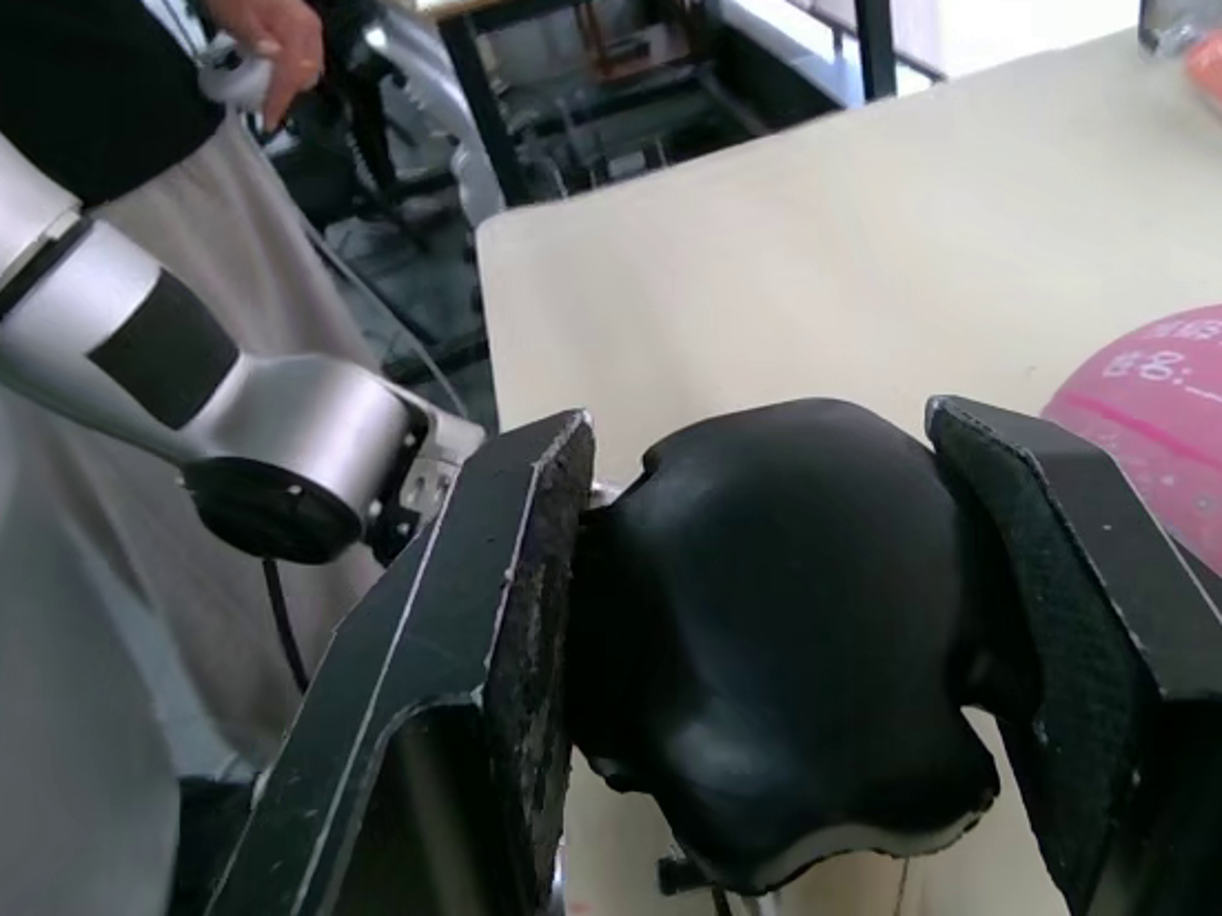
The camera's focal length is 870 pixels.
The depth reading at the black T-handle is 71 millimeters.
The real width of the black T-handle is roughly 40 millimeters.
